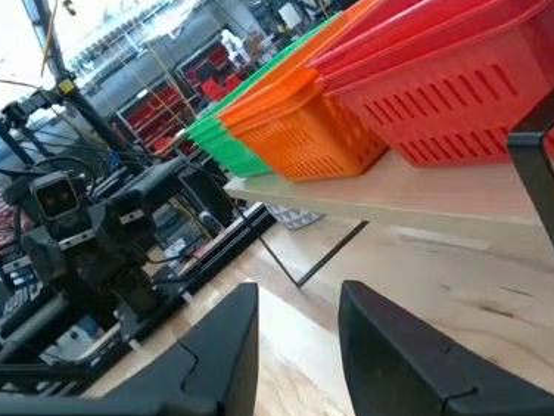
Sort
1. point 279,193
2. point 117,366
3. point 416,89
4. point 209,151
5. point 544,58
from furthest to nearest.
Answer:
point 117,366 → point 209,151 → point 279,193 → point 416,89 → point 544,58

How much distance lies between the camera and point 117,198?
1.988 feet

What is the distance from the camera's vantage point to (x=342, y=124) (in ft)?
0.965

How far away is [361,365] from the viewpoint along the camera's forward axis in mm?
88

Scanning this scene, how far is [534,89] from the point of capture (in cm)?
17.2

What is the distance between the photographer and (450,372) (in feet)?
0.213

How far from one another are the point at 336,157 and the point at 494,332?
0.152 metres

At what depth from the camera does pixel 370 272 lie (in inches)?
18.25

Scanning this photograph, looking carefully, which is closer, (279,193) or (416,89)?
(416,89)

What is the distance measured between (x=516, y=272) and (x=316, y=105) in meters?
0.191

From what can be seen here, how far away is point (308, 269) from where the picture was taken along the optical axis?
55.1 cm

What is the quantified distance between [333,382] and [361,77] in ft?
0.793

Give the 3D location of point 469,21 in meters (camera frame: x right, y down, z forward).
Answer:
(0.064, -0.062, 0.163)

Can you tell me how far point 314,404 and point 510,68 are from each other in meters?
0.275

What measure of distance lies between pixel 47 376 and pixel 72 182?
319 mm

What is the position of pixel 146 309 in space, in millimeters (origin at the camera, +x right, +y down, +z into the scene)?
(-203, 156, 725)

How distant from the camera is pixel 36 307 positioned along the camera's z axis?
1.059 metres

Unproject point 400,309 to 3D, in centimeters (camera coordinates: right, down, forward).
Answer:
(2.3, 1.9, 8.9)

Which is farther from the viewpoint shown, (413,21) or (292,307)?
(292,307)

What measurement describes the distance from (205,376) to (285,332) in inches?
16.25

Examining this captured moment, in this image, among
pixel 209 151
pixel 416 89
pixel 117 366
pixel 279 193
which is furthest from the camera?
pixel 117 366

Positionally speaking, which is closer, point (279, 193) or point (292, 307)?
point (279, 193)

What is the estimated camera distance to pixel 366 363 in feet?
0.283
